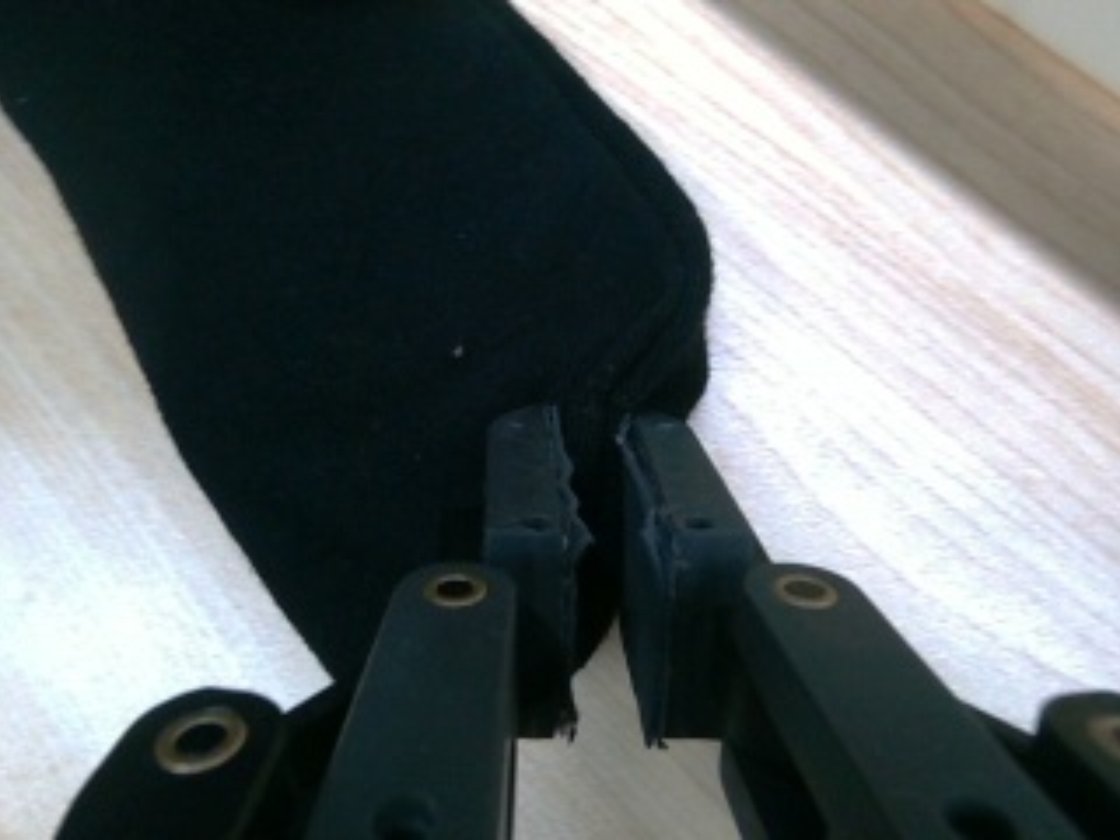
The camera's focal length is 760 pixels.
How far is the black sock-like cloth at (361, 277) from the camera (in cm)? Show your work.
Real size ~ 8.6 cm
Edges: (154, 388), (630, 134)
Apparent size = sqrt((630 - 154)**2 + (388 - 134)**2) = 540 px
Depth = focal length * real size / apparent size = 760 * 8.6 / 540 = 12.1 cm
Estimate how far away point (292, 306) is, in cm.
11.8
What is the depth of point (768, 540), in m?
0.112
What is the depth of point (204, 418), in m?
0.120
